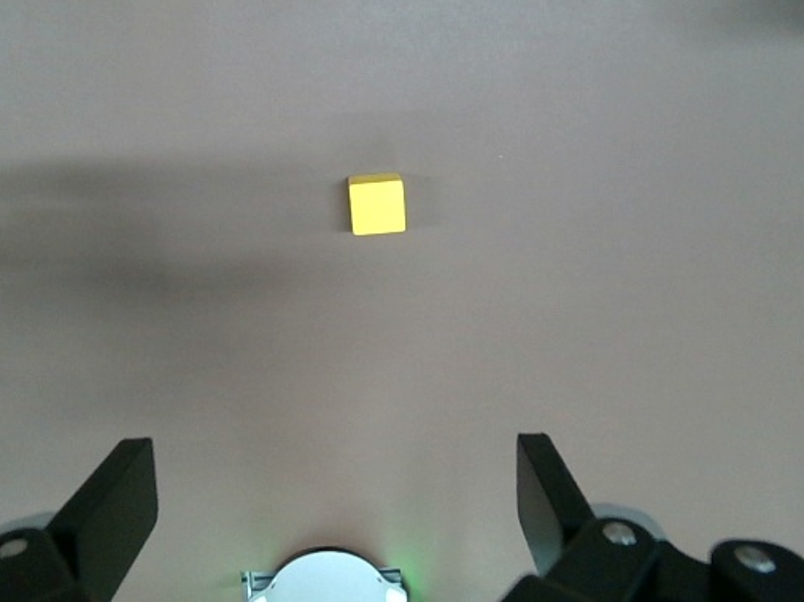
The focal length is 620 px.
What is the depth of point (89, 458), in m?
0.67
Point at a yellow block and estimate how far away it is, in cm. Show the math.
Pixel: (375, 196)
Edges: (375, 175), (379, 232)
Span in pixels = sqrt((379 - 375)**2 + (232 - 175)**2) = 57 px
True span ~ 5.3 cm
Depth = focal length * true span / span in pixels = 620 * 5.3 / 57 = 57.6 cm
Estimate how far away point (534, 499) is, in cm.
13.6
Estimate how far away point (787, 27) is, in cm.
59.3
